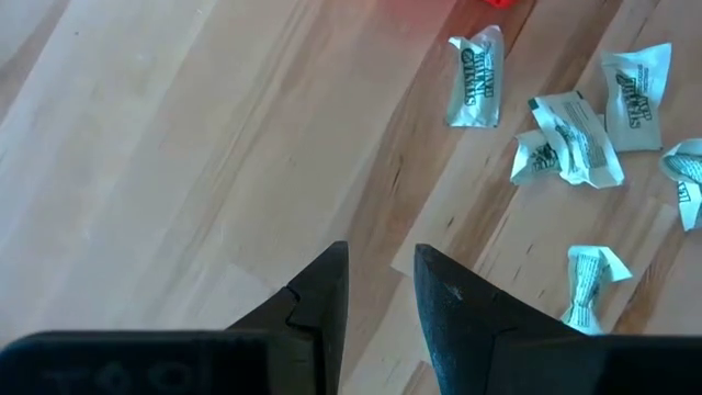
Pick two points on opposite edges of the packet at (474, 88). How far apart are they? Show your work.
Real size ≈ 5.3 cm
Opposite edges: (474, 126), (476, 35)
Size in pixels = √((476 − 474)² + (126 − 35)²) = 91 px
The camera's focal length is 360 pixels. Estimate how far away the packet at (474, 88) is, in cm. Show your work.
Distance from the camera = focal length × real size / size in pixels = 360 × 5.3 / 91 = 21.0 cm
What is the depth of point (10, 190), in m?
0.23
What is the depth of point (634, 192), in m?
0.21
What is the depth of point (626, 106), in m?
0.21
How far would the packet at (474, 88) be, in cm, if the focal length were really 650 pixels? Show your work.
Distance from the camera = focal length × real size / size in pixels = 650 × 5.3 / 91 = 37.9 cm
